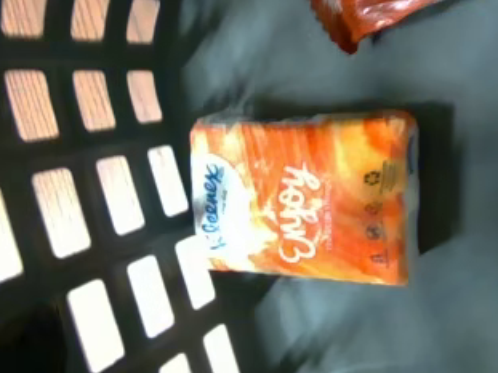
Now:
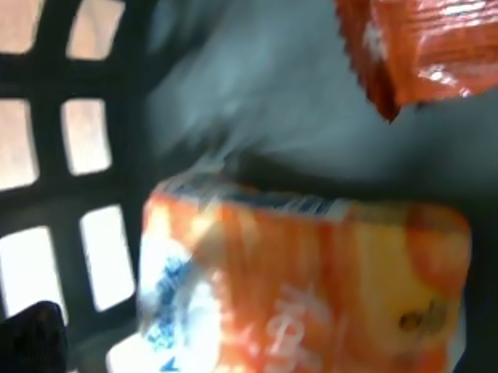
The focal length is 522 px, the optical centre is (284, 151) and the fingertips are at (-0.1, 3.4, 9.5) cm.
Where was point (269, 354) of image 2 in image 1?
[283, 217]
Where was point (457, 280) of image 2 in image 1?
[400, 146]
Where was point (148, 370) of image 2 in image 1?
[204, 252]
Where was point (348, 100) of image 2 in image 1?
[324, 49]
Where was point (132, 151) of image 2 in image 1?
[175, 108]
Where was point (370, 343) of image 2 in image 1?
[348, 197]
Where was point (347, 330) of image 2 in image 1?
[331, 191]
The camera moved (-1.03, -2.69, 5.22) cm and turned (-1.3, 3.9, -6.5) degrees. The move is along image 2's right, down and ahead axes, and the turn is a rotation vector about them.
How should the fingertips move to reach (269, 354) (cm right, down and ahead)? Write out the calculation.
Same point in image 1: (283, 217)
Lens distortion: small
Without the rotation = (283, 217) rotated by (1.3, -3.9, 6.5) degrees = (241, 203)
Disparity in y = 203 − 354 = -151 px
Pixels from centre = 203 − 151 = 52 px
Depth = (focal length × move down − pixels from centre × move ahead) / disparity = (522 × (-2.69) − 52 × 5.22) / (-151) = (-1404.18 − 271.44) / (-151) = -1675.62 / (-151) = 11.1 cm
Right of the camera = (x − centre x) × depth / focal length = (269 − 284) × 11.1 / 522 = -0.3 cm
Down from the camera = (y − centre y) × depth / focal length = (354 − 151) × 11.1 / 522 = 4.3 cm
From the fingertips = (right, down, depth) − fingertips = (-0.3, 4.3, 11.1) − (-0.1, 3.4, 9.5) = (-0.2, 0.9, 1.6) cm
Between the fingers? maybe
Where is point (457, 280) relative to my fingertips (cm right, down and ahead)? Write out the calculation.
Same point in image 1: (400, 146)
Lens distortion: small
Without the rotation = (400, 146) rotated by (1.3, -3.9, 6.5) degrees = (364, 145)
Disparity in y = 145 − 280 = -135 px
Pixels from centre = 145 − 151 = -6 px
Depth = (focal length × move down − pixels from centre × move ahead) / disparity = (522 × (-2.69) − (-6) × 5.22) / (-135) = (-1404.18 − (-31.32)) / (-135) = -1372.86 / (-135) = 10.2 cm
Right of the camera = (x − centre x) × depth / focal length = (457 − 284) × 10.2 / 522 = 3.4 cm
Down from the camera = (y − centre y) × depth / focal length = (280 − 151) × 10.2 / 522 = 2.5 cm
From the fingertips = (right, down, depth) − fingertips = (3.4, 2.5, 10.2) − (-0.1, 3.4, 9.5) = (3.5, -0.9, 0.7) cm
Between the fingers? maybe
